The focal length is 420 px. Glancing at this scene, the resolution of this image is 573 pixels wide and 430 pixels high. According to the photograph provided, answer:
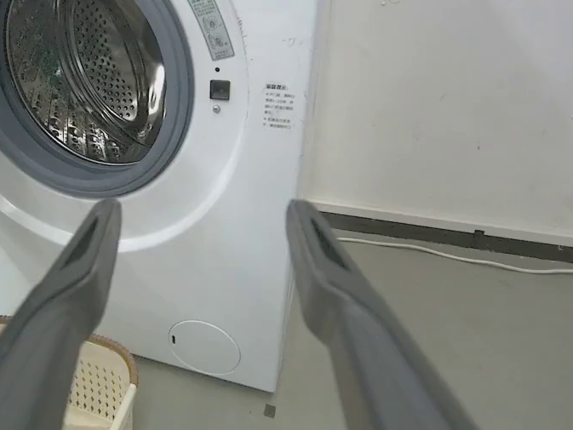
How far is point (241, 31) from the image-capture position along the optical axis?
15.86 inches

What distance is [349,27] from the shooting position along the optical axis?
0.87 m

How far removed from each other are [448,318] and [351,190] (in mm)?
341

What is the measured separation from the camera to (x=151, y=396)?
0.65 metres

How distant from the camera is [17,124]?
54.5 cm

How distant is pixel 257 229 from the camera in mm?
509

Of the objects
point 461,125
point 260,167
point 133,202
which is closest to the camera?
point 260,167

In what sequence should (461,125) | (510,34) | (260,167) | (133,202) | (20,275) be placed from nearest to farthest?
1. (260,167)
2. (133,202)
3. (20,275)
4. (510,34)
5. (461,125)

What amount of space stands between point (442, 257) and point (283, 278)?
24.83 inches

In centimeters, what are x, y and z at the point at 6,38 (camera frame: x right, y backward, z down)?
(-40.0, -52.0, -25.6)

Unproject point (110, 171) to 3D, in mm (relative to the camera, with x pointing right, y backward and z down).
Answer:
(-251, -565, -62)

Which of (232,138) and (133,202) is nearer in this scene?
(232,138)

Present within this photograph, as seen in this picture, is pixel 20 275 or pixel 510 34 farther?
pixel 510 34

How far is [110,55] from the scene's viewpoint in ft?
2.61

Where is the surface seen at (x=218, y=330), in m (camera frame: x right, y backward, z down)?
(-0.098, -0.608, 0.167)

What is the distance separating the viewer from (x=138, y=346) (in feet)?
2.16

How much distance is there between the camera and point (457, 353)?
81.7cm

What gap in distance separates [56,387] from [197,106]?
428 mm

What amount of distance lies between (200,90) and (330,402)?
0.52 metres

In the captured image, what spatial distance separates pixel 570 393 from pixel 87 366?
75.0 cm

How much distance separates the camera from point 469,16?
2.772 feet

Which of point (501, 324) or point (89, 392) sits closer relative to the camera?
point (89, 392)

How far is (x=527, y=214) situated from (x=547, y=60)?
333 millimetres
